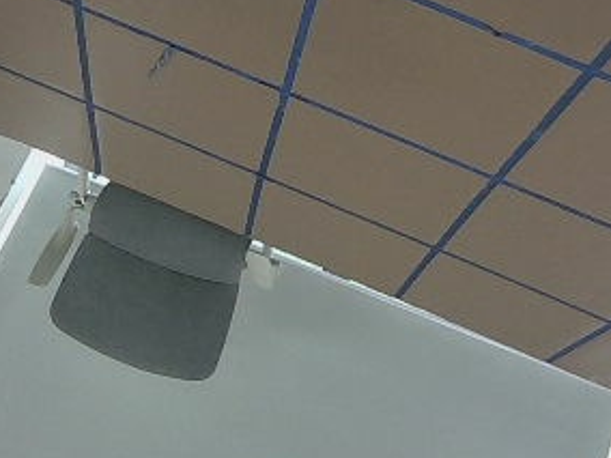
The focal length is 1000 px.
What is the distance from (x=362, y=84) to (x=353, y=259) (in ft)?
1.56

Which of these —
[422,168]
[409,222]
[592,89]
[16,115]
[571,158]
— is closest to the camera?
[592,89]

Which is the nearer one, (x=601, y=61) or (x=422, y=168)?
(x=601, y=61)

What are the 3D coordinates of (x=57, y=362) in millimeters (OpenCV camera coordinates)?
(-528, 283, 2130)

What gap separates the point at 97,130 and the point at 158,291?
846 millimetres

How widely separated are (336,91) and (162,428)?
1273mm

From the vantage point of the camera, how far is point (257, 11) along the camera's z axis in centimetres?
92.7

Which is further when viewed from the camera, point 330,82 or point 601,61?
point 330,82

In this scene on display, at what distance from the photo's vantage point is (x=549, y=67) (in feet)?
2.76

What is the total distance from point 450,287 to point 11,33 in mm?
661

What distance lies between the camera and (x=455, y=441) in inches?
83.28

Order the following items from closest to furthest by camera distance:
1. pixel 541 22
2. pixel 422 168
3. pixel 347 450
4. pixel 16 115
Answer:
pixel 541 22 → pixel 422 168 → pixel 16 115 → pixel 347 450

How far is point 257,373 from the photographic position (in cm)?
213.5

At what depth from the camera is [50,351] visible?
2134 mm

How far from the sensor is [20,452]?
2087 millimetres

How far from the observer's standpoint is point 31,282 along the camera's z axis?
2.17 meters

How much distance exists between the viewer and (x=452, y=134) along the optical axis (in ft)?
3.28

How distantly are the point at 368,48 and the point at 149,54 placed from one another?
28.4cm

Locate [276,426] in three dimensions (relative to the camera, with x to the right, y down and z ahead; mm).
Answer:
(-61, 411, 2112)

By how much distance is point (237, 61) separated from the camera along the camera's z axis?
102.5 centimetres

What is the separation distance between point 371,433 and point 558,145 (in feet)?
4.18

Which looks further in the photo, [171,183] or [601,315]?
[171,183]

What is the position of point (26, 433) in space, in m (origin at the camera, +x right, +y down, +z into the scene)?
(-0.581, 0.426, 2.095)
